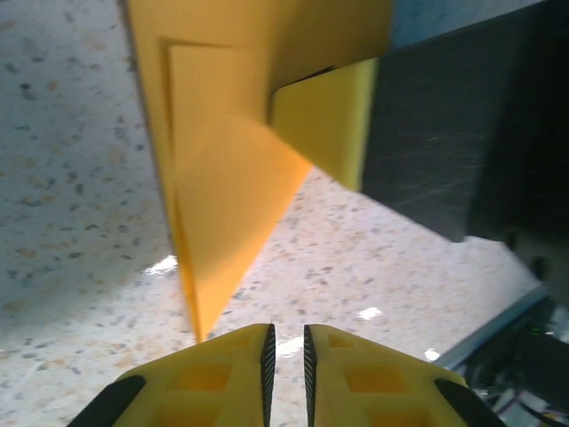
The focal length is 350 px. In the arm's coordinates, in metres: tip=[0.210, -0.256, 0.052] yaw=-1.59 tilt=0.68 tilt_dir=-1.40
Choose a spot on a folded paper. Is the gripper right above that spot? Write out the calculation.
Folded paper: pixel (231, 160)
Going straight down, the gripper lands at: (217, 277)
Error right in the picture ≈ 0.008 m
Error up in the picture ≈ 0.042 m
Picture right, in the arm's axes = (cos(yaw), sin(yaw)) = (cos(-1.59), sin(-1.59)) = (-0.019, -1.000)
Picture up, in the arm's axes = (-sin(yaw), cos(yaw)) = (1.000, -0.019)
Move = error right × picture right + error up × picture up = 0.008 × (-0.019, -1.000) + 0.042 × (1.000, -0.019) = (0.042, -0.009) m
Goal = tip + move = (0.210, -0.256) + (0.042, -0.009) = (0.252, -0.265) m
Distance to move = √(0.042² + (-0.009)²) = 0.043 m
Lined up (within 0.02 m)? 0.043 ≥ 0.02, so no
